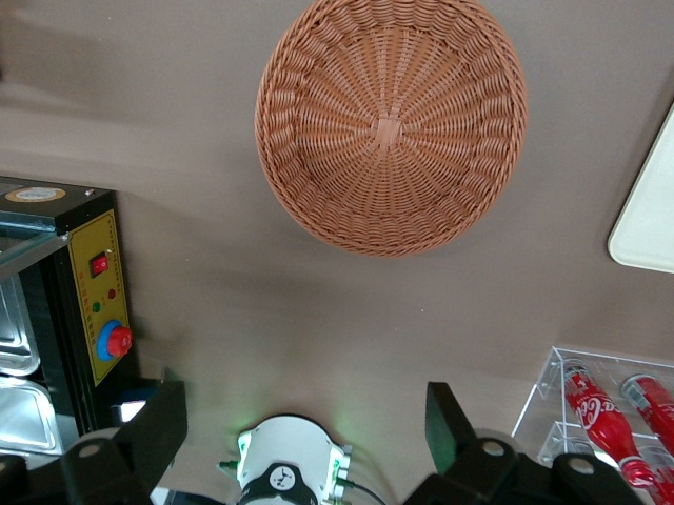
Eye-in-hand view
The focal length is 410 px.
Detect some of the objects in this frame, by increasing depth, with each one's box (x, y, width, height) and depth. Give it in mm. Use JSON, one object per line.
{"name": "round wicker basket", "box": [255, 0, 273, 257], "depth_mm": 478}
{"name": "red soda bottle", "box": [564, 359, 92, 129], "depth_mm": 506}
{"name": "black and yellow machine", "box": [0, 177, 140, 289], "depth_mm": 513}
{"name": "white tray", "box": [609, 105, 65, 167], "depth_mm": 522}
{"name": "silver metal tray", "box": [0, 275, 40, 101], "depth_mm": 544}
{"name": "red soda bottle", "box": [621, 375, 53, 79], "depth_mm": 583}
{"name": "silver metal tray", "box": [0, 377, 63, 77], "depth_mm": 589}

